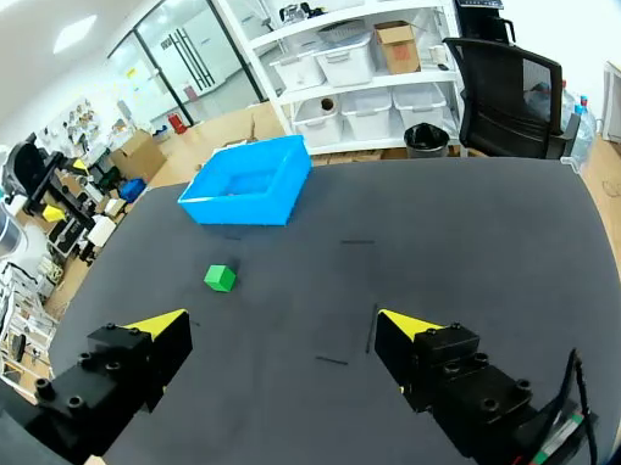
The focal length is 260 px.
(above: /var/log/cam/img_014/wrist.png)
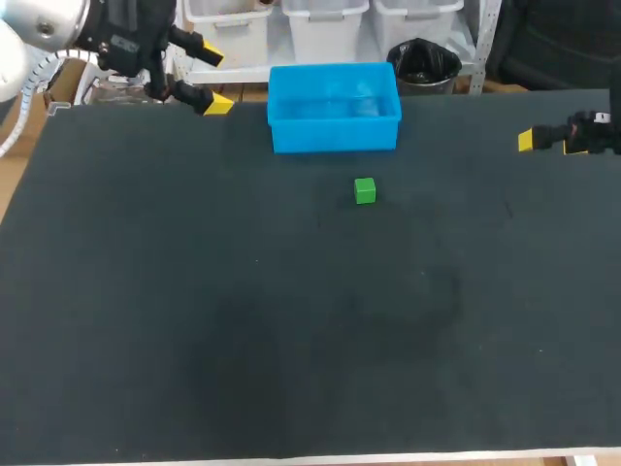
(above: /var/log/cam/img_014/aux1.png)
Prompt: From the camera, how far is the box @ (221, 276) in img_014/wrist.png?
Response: approximately 35.0 cm

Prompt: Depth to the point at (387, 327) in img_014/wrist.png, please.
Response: approximately 10.2 cm

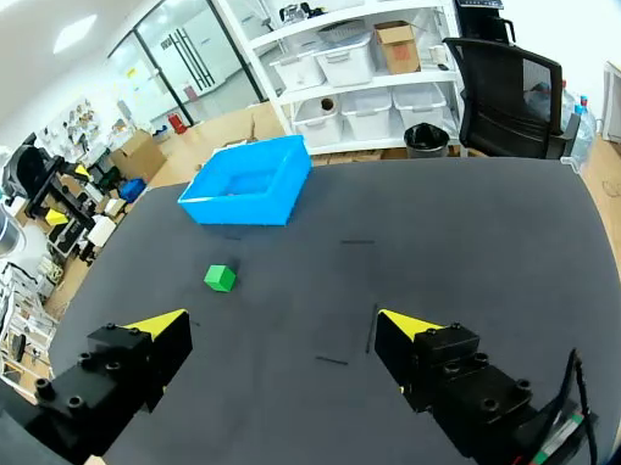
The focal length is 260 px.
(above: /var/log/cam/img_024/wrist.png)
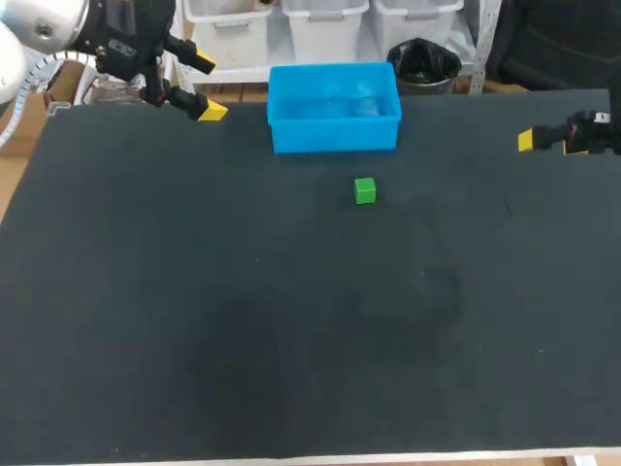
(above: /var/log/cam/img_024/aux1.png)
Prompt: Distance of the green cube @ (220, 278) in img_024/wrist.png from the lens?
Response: approximately 34.7 cm

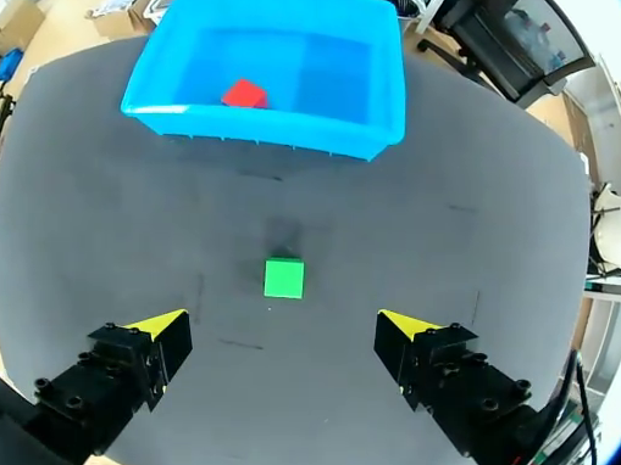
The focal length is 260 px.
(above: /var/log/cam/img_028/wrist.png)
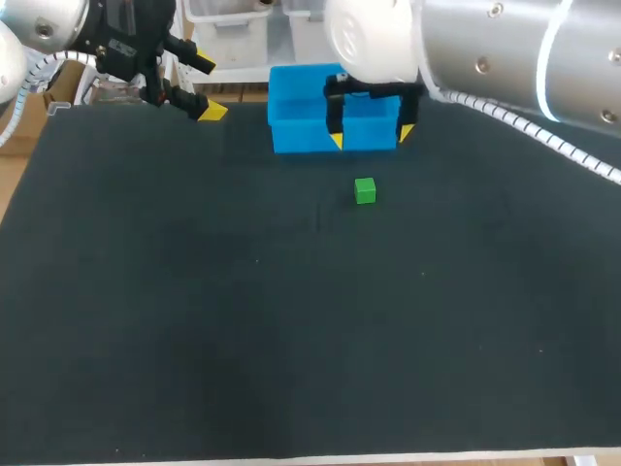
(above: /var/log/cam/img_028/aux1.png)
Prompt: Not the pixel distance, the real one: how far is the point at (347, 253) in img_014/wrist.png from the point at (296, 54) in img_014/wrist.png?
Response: approximately 133.1 cm

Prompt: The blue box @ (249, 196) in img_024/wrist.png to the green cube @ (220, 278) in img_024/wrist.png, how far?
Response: approximately 12.9 cm

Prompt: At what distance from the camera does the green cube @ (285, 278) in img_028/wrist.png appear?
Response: approximately 19.7 cm

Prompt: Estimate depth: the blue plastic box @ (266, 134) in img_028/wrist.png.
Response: approximately 20.0 cm

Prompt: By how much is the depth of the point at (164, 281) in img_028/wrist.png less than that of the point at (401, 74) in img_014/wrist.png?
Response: 88.4 cm

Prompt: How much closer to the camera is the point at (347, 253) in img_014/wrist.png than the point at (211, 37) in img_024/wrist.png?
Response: 225.8 cm

